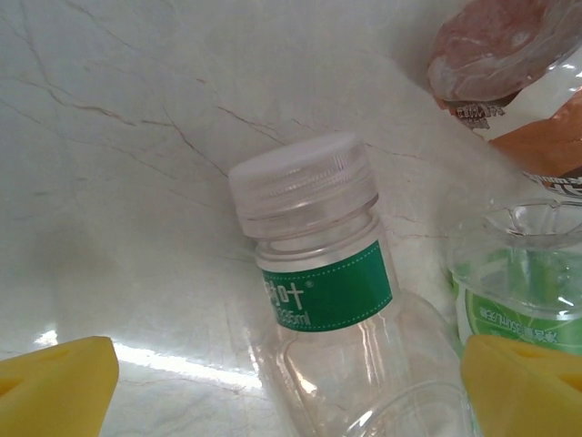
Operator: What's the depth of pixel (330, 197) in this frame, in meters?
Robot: about 0.088 m
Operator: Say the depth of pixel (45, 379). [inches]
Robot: about 2.6 in
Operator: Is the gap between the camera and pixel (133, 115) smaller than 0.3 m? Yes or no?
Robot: yes
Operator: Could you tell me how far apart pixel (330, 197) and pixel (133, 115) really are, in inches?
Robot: about 2.7 in
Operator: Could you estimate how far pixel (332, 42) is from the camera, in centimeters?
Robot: about 13.0 cm
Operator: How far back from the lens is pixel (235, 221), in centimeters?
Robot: about 12.8 cm
